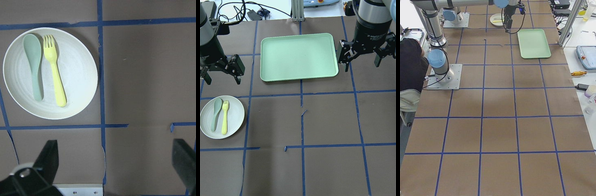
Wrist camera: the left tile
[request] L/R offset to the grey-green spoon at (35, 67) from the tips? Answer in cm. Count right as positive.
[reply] -15.6
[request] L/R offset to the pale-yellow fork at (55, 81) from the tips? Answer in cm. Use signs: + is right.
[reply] -11.7
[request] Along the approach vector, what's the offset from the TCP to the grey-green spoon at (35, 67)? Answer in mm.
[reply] 256
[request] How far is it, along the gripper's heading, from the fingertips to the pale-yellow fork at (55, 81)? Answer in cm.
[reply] 26.5
